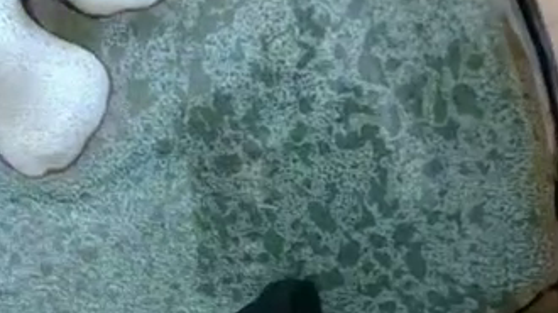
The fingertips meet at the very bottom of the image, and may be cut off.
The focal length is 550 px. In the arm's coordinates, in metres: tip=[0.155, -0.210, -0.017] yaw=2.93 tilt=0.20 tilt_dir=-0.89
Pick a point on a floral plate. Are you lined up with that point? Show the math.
Floral plate: at (164, 164)
Going straight down, the gripper lands at: (415, 309)
Offset right in the image ≈ -0.043 m
Offset up in the image ≈ 0.030 m
Image right, in the arm's axes = (cos(yaw), sin(yaw)) = (cos(2.93), sin(2.93)) = (-0.978, 0.210)
Image up, in the arm's axes = (-sin(yaw), cos(yaw)) = (-0.210, -0.978)
Move = offset right × image right + offset up × image up = -0.043 × (-0.978, 0.210) + 0.030 × (-0.210, -0.978) = (0.036, -0.038) m
Goal = tip + move = (0.155, -0.210) + (0.036, -0.038) = (0.191, -0.248) m
Length of the move = √(0.036² + (-0.038)²) = 0.052 m
Lined up (within 0.02 m)? 0.052 ≥ 0.02, so no
